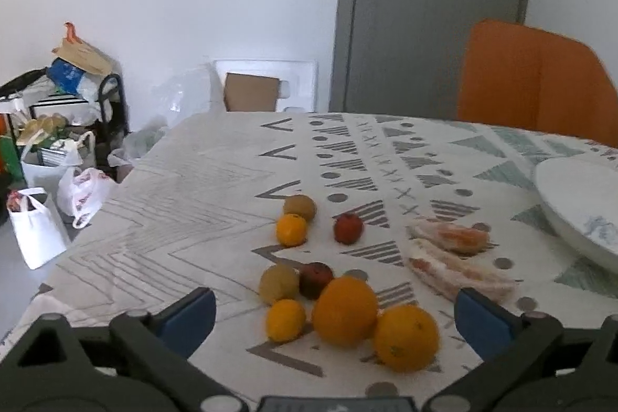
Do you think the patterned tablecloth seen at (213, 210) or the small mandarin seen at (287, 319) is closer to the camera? small mandarin
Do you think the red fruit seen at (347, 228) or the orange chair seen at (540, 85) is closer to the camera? red fruit
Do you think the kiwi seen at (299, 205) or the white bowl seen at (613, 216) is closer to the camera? kiwi
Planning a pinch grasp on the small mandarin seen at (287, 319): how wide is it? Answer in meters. 0.024
